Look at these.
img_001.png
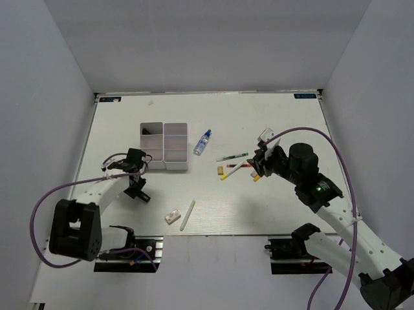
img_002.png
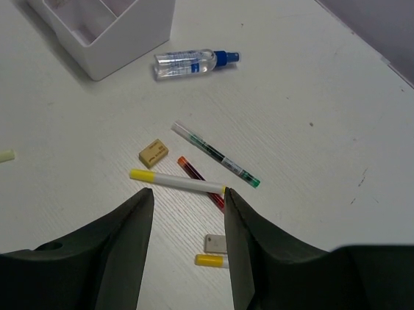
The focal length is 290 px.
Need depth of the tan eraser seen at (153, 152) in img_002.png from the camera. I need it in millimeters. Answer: Approximately 370 mm.
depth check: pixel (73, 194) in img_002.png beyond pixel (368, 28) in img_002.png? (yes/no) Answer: no
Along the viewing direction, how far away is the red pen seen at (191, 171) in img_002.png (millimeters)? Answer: Its depth is about 377 mm.
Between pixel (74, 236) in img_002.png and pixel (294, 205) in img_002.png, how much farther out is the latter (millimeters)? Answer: Pixel (294, 205) in img_002.png is farther by 309 mm.
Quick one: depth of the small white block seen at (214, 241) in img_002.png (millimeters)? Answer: Roughly 345 mm.
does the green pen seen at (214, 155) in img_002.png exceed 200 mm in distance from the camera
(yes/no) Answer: yes
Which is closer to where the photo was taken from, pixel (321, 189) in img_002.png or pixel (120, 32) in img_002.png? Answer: The nearer one is pixel (120, 32) in img_002.png.
